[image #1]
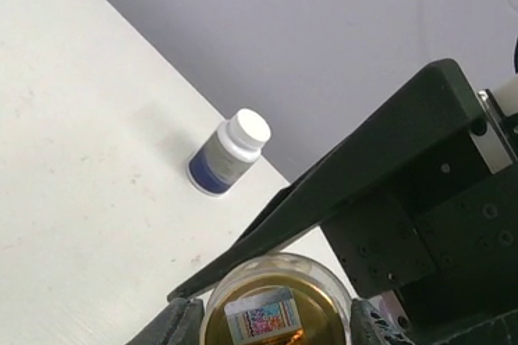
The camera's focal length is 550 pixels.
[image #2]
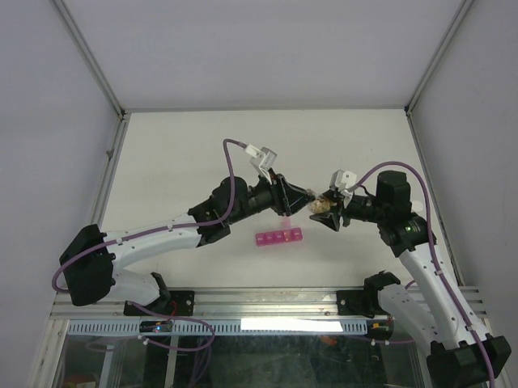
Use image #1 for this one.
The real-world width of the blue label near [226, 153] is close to 45 millimeters.
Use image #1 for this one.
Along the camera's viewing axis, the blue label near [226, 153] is 521 millimeters out.
